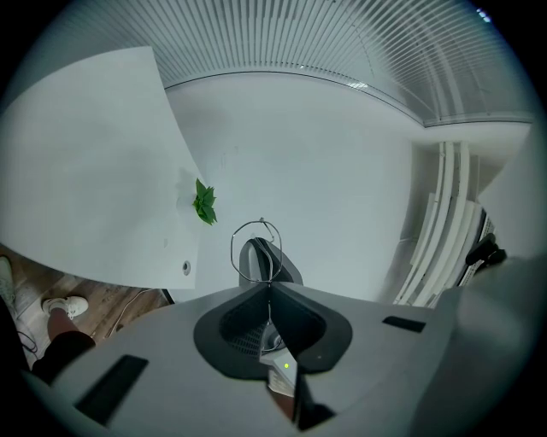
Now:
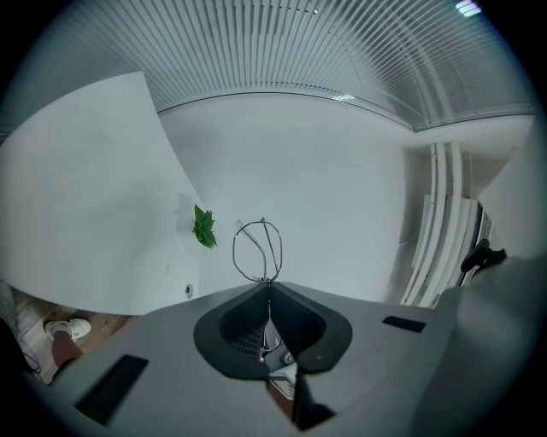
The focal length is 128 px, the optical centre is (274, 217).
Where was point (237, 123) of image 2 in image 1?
[244, 102]
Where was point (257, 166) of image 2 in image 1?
[262, 147]
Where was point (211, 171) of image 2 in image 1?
[215, 149]
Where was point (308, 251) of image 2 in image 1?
[308, 236]
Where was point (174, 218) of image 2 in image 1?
[175, 193]
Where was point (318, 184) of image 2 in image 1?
[323, 170]
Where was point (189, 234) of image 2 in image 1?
[189, 208]
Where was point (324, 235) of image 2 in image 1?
[325, 221]
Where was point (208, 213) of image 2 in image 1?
[210, 189]
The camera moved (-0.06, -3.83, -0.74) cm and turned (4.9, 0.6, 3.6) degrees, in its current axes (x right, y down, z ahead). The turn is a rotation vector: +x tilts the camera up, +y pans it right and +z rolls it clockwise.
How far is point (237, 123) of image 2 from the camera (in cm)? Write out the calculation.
Match in image 1: (244, 102)
Lens distortion: too large to triangulate
Estimated depth ~ 55.9 cm
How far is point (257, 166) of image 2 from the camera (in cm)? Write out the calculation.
Match in image 1: (262, 147)
Lens distortion: small
With the camera's turn undone = (262, 147) rotated by (-4.9, -0.6, -3.6) degrees = (257, 161)
Parallax in y = 161 - 166 = -5 px, too small to triangulate
Estimated depth ~ 71.6 cm
